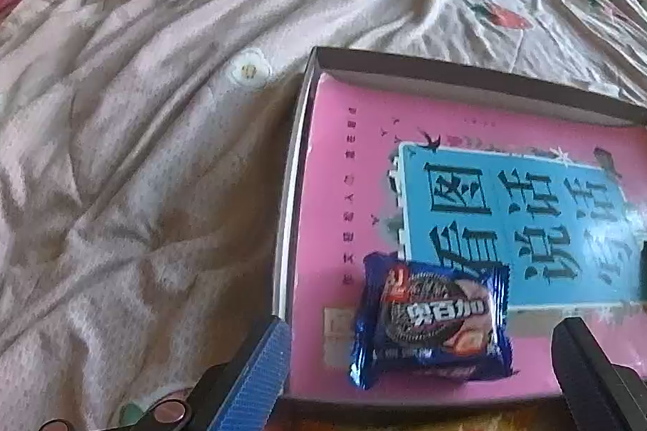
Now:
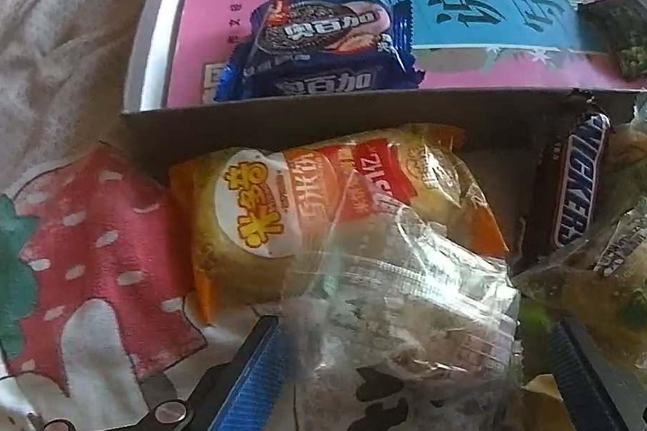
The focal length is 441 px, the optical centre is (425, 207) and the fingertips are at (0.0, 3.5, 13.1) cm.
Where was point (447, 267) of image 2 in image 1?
out of view
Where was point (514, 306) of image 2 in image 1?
out of view
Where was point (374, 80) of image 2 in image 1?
[477, 369]
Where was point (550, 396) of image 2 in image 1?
out of view
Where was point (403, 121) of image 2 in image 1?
[496, 411]
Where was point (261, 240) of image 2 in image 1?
out of view
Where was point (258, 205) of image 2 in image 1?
out of view
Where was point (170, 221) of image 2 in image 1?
out of view
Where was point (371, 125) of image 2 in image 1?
[473, 414]
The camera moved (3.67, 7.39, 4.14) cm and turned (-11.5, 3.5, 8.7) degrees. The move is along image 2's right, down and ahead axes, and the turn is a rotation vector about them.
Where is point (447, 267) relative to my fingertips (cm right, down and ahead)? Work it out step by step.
In image 1: out of view, so can't triangulate
Depth ≈ 10.7 cm
Right of the camera = (x − centre x) × depth ÷ focal length = (447 − 425) × 10.7 ÷ 441 = 0.5 cm
Down from the camera = (y − centre y) × depth ÷ focal length = (267 − 207) × 10.7 ÷ 441 = 1.5 cm
Offset = (right, down, depth) − fingertips = (0.5, 1.5, 10.7) − (0.0, 3.5, 13.1) = (0.5, -2.0, -2.4) cm
Between the fingers? no
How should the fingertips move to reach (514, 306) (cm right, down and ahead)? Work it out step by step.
In image 1: out of view, so can't triangulate
Depth ≈ 11.5 cm
Right of the camera = (x − centre x) × depth ÷ focal length = (514 − 425) × 11.5 ÷ 441 = 2.3 cm
Down from the camera = (y − centre y) × depth ÷ focal length = (306 − 207) × 11.5 ÷ 441 = 2.6 cm
Offset = (right, down, depth) − fingertips = (2.3, 2.6, 11.5) − (0.0, 3.5, 13.1) = (2.3, -0.9, -1.6) cm
Between the fingers? maybe
